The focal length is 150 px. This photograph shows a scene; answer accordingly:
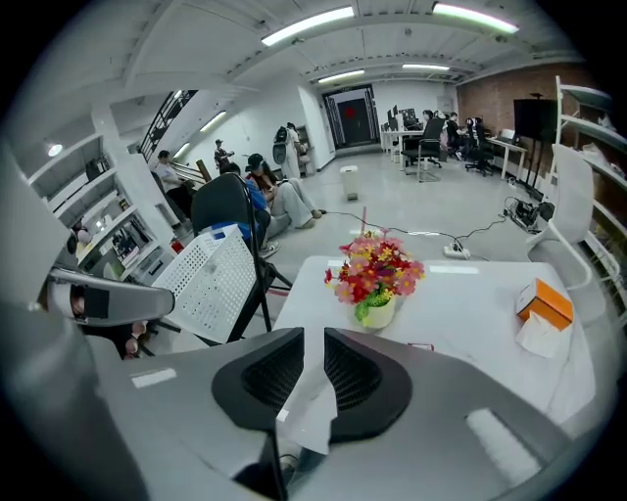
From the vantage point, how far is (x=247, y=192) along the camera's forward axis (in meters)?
0.436

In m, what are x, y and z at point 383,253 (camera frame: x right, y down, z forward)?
(0.112, -0.002, 0.223)

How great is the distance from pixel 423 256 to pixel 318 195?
1.810 m

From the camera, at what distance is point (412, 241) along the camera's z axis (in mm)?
1032

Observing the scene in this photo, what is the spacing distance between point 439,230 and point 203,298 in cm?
156.3

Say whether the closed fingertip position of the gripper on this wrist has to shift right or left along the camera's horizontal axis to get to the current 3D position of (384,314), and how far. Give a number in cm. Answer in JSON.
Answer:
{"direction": "right", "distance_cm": 14.9}

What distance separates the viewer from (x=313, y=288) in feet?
1.386

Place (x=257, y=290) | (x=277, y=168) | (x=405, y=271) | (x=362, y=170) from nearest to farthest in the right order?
(x=405, y=271)
(x=257, y=290)
(x=362, y=170)
(x=277, y=168)

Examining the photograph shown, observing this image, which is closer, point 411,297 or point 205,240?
point 411,297

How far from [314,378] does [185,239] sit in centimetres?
254.6

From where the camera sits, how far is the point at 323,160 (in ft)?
12.951

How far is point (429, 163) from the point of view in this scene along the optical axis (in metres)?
2.409

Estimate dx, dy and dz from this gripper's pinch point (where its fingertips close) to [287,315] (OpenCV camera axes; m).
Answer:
(-0.063, 0.109, 0.271)

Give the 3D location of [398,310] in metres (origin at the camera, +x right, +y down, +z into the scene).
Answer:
(0.200, 0.131, 0.309)

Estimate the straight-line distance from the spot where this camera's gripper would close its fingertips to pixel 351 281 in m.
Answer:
0.125

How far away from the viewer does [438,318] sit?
0.861ft

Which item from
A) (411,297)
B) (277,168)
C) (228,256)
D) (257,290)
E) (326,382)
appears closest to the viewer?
(326,382)

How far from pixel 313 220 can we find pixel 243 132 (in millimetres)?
4256

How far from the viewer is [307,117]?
9.499 feet

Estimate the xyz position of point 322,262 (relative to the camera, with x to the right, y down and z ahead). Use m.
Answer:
(0.031, 0.025, 0.491)

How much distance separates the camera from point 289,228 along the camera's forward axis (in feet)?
5.469

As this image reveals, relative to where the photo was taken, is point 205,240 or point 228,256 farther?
point 205,240

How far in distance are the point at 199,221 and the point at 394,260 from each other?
2.521 feet

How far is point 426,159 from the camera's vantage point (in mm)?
2081

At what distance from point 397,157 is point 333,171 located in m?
1.593

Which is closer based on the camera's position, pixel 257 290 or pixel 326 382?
pixel 326 382

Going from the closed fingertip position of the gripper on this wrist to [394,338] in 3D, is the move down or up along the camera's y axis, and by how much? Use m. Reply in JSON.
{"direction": "down", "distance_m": 0.124}
